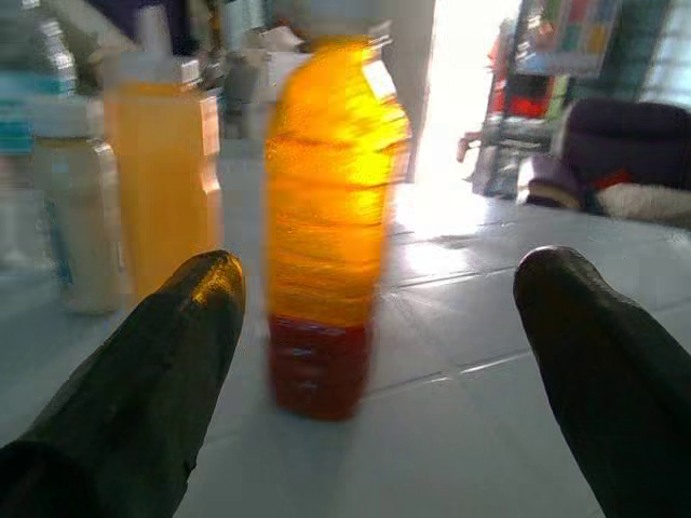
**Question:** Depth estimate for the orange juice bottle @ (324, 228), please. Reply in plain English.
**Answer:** The scene depth at the orange juice bottle @ (324, 228) is 7.3 in.

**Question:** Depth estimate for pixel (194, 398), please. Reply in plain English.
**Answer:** The scene depth at pixel (194, 398) is 2.8 in.

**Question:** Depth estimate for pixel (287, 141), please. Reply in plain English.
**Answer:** The scene depth at pixel (287, 141) is 6.9 in.

